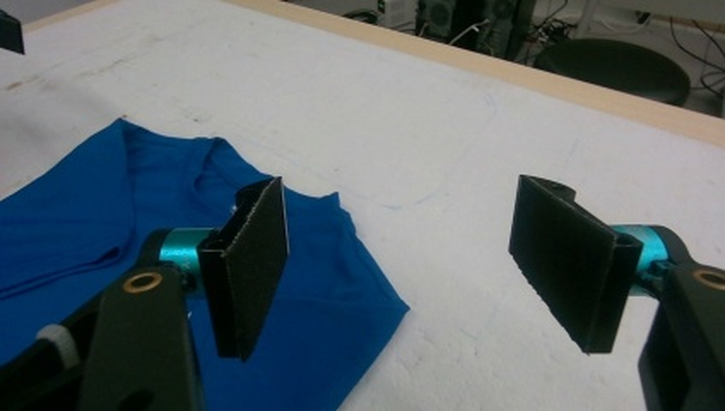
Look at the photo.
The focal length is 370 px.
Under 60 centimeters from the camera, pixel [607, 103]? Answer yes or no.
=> yes
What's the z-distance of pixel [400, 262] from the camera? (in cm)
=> 23.2 centimeters
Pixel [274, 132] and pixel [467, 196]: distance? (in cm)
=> 17.4 centimeters
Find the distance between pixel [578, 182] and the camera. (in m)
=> 0.270 meters
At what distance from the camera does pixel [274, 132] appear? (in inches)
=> 12.9 inches
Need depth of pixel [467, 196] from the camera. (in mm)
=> 267 millimeters
